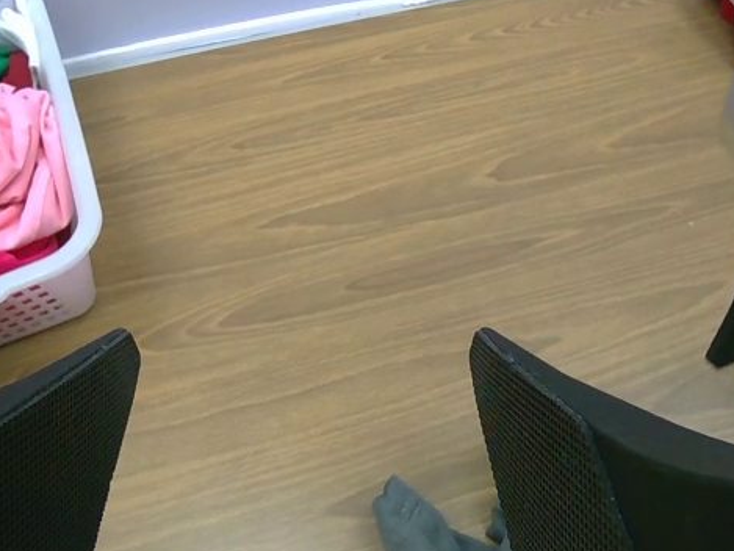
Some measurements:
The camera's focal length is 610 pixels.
When point [722, 262] and point [402, 133] are compared by distance to the camera, the closer is point [722, 262].
The camera is separated from point [312, 11] by 0.629 m.
Of point [684, 306] and point [479, 476], the one farther from the camera is point [684, 306].
Depth comparison of point [644, 414] and point [722, 287]: the farther is point [722, 287].
Measured point to point, point [402, 133] and point [684, 306] are 0.257 m apart.
